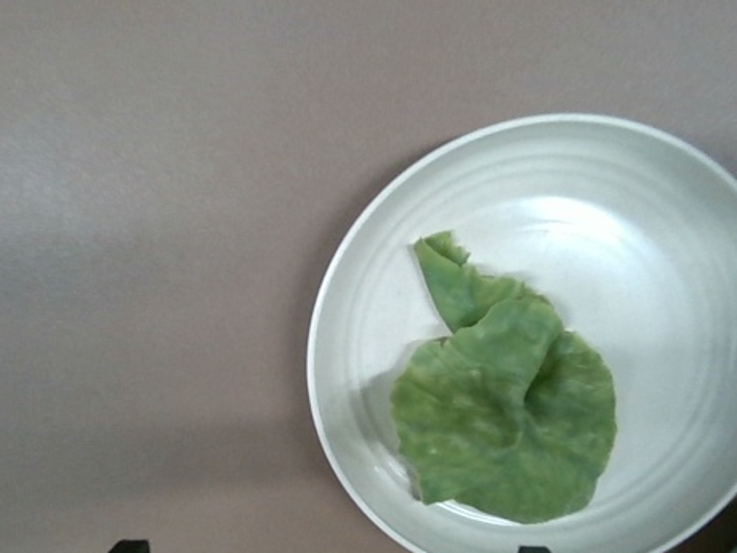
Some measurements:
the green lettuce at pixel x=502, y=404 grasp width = 9.2 centimetres
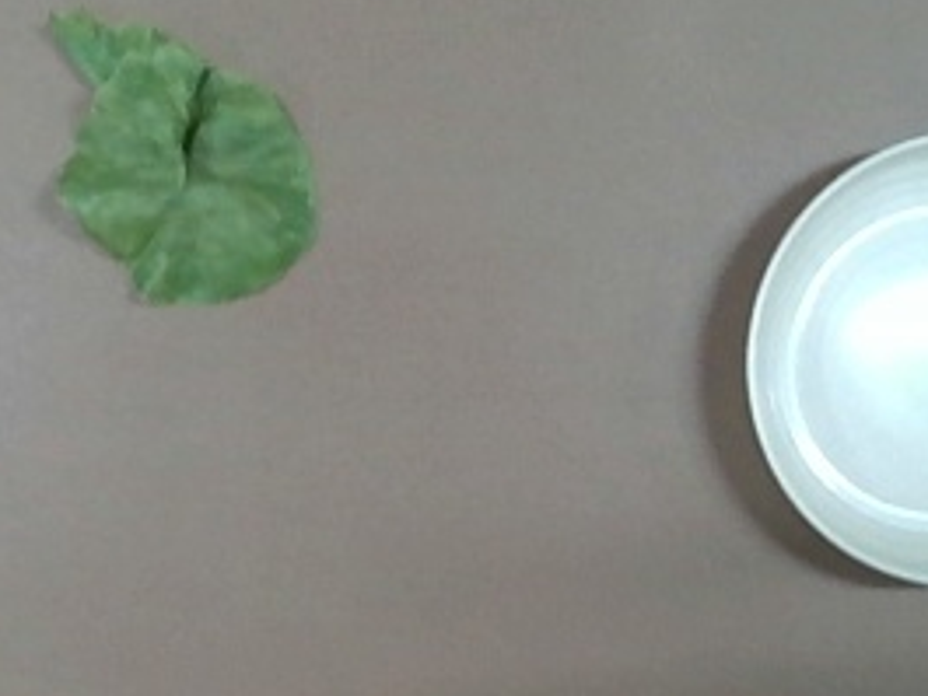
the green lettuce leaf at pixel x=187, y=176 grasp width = 10.3 centimetres
